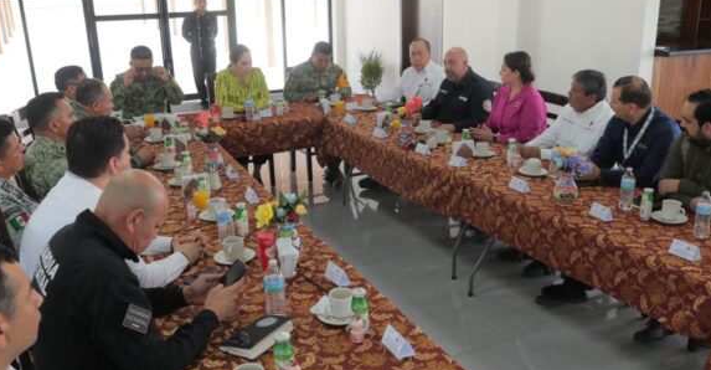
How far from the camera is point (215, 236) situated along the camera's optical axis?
2.58 meters

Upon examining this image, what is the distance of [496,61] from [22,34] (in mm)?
5832

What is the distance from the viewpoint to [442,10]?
293 inches

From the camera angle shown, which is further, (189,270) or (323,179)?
(323,179)

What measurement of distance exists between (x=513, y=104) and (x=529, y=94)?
12cm

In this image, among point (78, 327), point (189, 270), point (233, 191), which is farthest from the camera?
point (233, 191)

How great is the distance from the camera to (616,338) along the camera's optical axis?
301cm

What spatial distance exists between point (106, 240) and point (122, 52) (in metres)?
8.32

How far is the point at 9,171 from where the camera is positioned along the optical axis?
2.59m

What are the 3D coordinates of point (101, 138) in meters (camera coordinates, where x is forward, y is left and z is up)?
(2.24, 0.90, 0.16)

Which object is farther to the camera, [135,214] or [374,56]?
[374,56]

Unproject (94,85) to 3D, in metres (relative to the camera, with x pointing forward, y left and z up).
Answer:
(3.63, 1.49, 0.57)

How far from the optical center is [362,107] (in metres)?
5.13

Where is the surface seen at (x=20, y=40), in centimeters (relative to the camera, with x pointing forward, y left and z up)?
(801, 419, 181)

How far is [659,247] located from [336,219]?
2.75 meters

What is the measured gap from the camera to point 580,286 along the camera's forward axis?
3.34 metres

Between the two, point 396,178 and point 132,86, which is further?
point 132,86

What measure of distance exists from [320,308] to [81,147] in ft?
3.43

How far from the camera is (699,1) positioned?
26.1 ft

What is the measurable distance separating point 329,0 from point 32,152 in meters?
7.30

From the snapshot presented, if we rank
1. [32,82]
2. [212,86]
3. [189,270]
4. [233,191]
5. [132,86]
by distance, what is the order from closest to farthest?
[189,270], [233,191], [132,86], [212,86], [32,82]

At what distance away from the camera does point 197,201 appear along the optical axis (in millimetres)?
2813

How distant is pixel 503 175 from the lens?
130 inches
